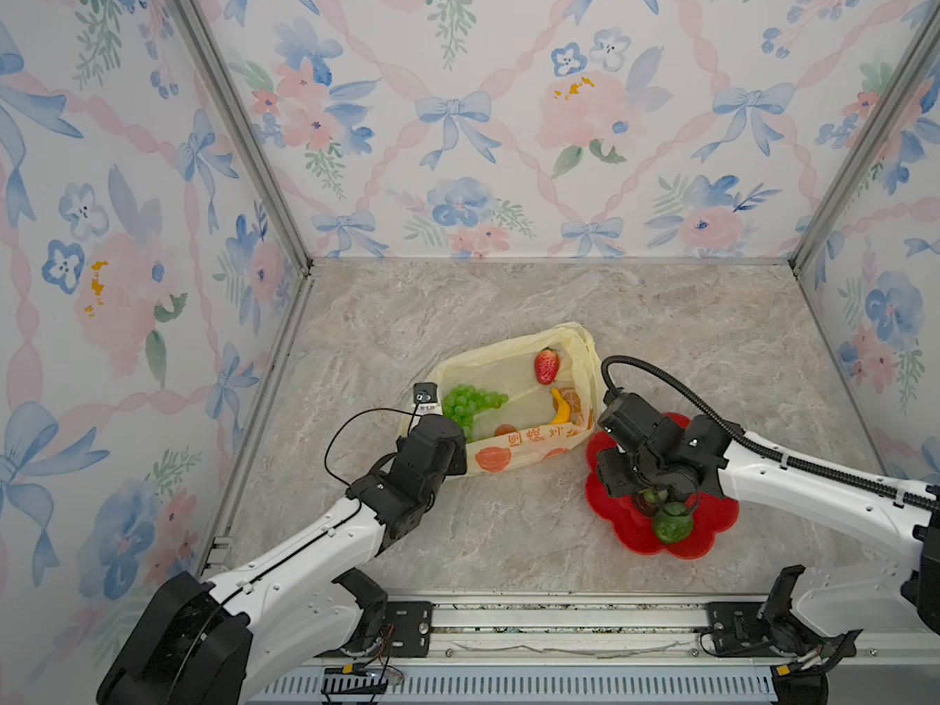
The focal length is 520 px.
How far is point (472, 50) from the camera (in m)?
0.898
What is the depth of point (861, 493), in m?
0.472
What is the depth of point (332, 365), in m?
1.049
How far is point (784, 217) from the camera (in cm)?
117.9
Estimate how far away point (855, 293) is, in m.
1.068
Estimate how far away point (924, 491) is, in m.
0.452
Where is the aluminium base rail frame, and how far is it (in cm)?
(468, 648), 74.3 cm
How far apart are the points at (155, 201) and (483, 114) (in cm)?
56.2
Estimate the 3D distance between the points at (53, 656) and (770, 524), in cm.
98.7
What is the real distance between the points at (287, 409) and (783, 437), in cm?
92.9
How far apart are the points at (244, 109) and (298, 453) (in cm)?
64.0
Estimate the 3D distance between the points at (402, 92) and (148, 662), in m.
0.872
